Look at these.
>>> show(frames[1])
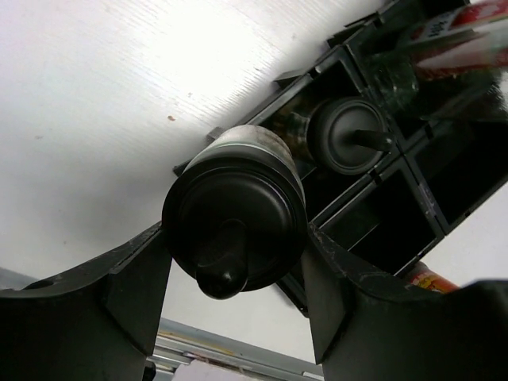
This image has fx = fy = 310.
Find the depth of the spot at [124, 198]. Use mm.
316mm
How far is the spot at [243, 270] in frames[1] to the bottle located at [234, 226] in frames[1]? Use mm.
25mm
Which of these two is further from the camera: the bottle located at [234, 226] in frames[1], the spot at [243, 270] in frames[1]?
the bottle located at [234, 226] in frames[1]
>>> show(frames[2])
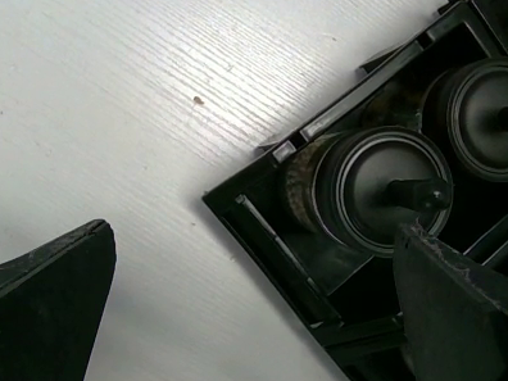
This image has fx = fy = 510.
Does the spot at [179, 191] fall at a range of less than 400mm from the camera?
yes
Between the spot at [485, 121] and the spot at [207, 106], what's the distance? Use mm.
167mm
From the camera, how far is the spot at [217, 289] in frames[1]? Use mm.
94mm
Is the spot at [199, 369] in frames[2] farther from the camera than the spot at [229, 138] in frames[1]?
yes
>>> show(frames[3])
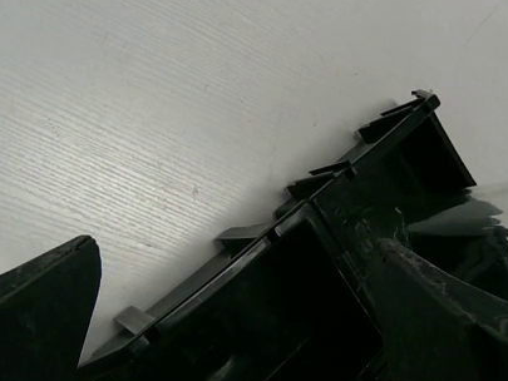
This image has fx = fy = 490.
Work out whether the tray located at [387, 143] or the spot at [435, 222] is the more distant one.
the tray located at [387, 143]
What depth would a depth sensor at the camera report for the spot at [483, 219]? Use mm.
261mm
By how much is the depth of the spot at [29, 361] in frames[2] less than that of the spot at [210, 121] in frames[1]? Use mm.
219mm
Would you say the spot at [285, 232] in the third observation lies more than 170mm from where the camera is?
yes
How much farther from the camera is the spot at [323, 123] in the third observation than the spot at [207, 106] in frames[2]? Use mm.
95mm
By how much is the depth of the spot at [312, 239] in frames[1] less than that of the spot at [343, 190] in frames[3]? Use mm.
209mm
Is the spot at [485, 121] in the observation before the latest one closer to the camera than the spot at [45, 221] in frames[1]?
yes
